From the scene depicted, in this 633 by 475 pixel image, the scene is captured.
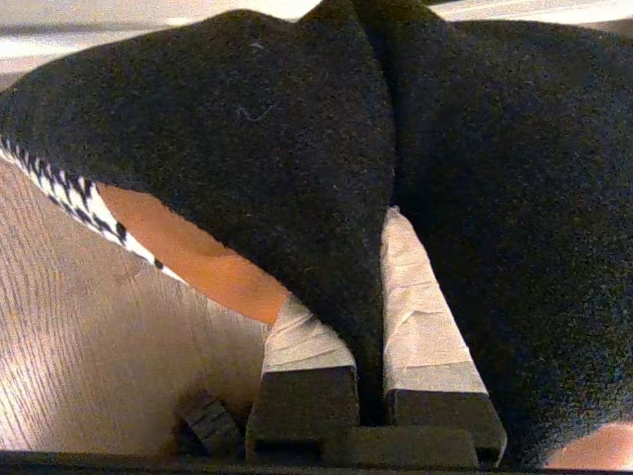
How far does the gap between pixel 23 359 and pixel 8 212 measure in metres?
0.17

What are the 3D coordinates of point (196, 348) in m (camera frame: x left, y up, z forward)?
(0.188, -0.174, 0.666)

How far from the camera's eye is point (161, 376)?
0.62 metres

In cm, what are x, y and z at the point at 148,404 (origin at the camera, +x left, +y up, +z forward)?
(24.3, -24.1, 61.1)

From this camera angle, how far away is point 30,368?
1.655ft

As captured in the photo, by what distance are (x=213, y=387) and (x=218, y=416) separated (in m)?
0.05

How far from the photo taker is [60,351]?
0.53 m

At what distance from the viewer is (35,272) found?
499 mm

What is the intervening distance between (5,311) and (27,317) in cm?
2.4

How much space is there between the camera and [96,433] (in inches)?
22.21

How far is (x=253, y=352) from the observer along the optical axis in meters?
0.73

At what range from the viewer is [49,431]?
52.6cm

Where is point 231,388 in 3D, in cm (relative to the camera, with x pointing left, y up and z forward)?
(14.0, -24.9, 70.1)

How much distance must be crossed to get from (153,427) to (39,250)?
30.4cm

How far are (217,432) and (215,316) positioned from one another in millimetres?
175

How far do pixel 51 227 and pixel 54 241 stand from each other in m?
0.02

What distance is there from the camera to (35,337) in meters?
0.51

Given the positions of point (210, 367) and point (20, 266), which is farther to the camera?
point (210, 367)

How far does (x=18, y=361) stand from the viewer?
494mm
